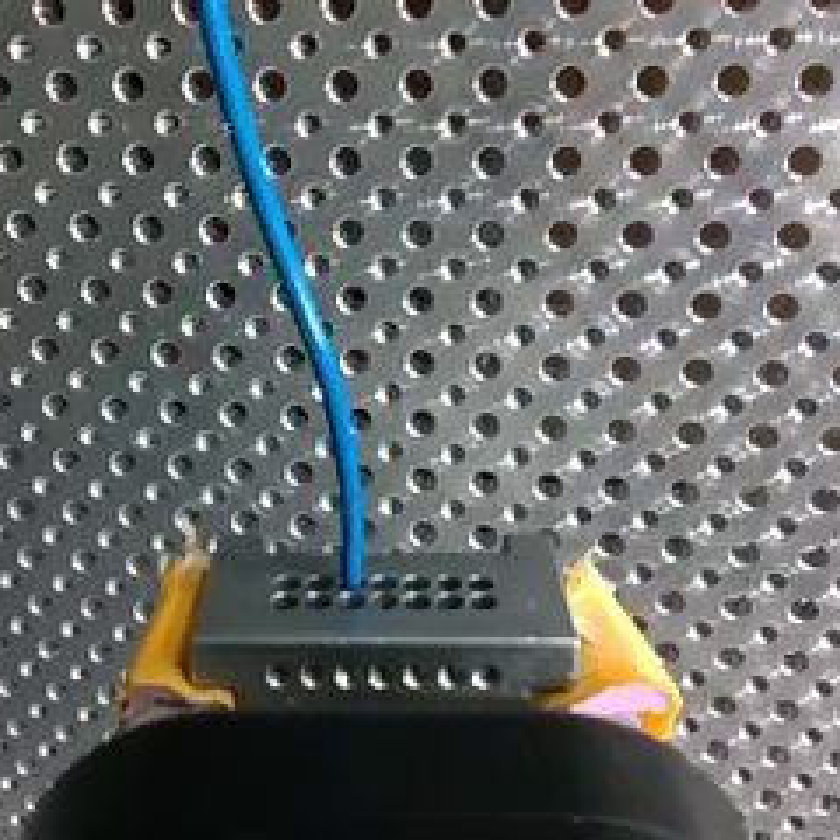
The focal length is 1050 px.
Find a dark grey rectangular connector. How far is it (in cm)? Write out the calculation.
Pixel: (453, 635)
Opposite edges: (196, 628), (567, 619)
Apparent size = √((567 − 196)² + (628 − 619)²) = 371 px
Actual size ≈ 4.2 cm
Depth = focal length × actual size ÷ apparent size = 1050 × 4.2 ÷ 371 = 11.9 cm
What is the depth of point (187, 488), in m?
0.351
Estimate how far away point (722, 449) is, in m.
0.314
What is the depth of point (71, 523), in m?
0.365
